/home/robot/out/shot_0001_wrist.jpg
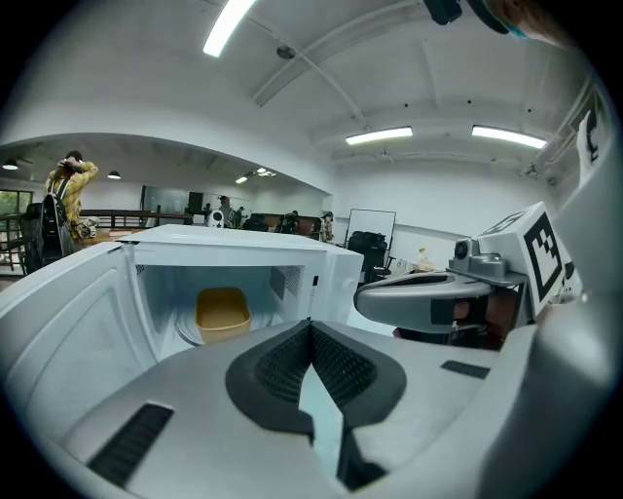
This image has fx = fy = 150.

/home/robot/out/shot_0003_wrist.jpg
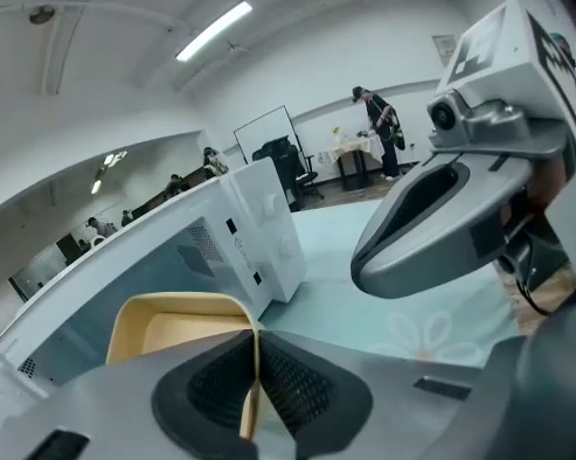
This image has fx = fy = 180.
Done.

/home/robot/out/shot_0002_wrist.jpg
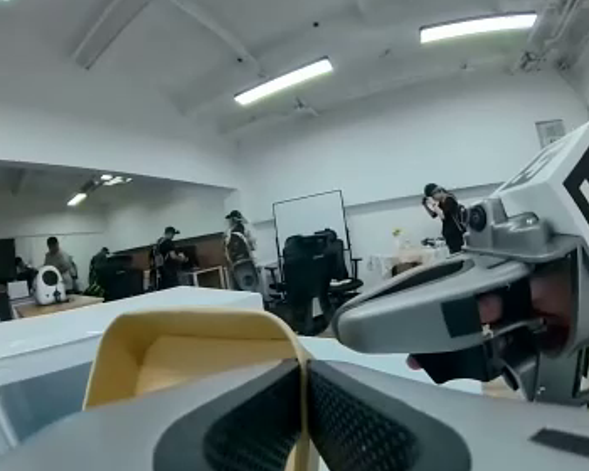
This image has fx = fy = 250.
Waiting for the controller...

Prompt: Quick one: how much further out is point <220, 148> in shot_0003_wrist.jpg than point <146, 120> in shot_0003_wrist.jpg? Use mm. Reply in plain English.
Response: Point <220, 148> in shot_0003_wrist.jpg sits 1487mm further back.

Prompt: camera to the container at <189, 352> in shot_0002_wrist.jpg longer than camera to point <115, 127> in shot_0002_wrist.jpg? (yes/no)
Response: No.

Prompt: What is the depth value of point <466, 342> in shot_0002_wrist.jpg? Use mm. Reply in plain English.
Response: Around 107mm.

